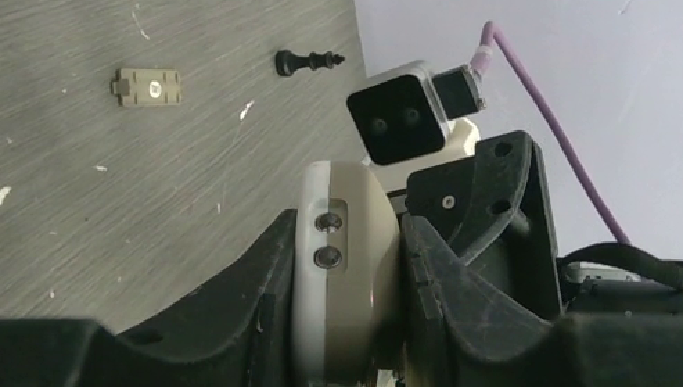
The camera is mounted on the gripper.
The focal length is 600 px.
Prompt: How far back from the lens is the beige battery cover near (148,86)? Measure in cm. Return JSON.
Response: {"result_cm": 39.6}

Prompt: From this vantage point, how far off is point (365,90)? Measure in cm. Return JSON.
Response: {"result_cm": 28.7}

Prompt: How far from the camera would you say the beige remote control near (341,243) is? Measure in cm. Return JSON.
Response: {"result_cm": 11.4}

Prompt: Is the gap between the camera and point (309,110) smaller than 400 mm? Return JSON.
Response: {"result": false}

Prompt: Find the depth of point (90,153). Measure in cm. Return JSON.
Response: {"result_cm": 35.7}

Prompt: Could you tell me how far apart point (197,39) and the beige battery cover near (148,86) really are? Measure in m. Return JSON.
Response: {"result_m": 0.070}

